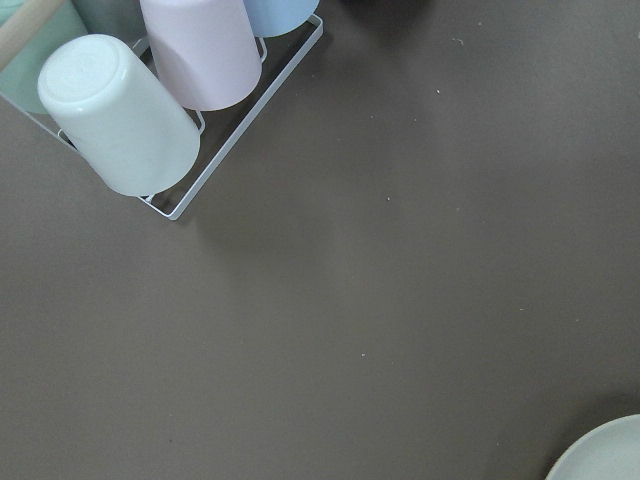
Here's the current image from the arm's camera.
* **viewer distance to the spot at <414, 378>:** 14.7 inches
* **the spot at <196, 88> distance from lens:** 12.4 inches
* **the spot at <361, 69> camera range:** 16.8 inches
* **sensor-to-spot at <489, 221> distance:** 15.6 inches
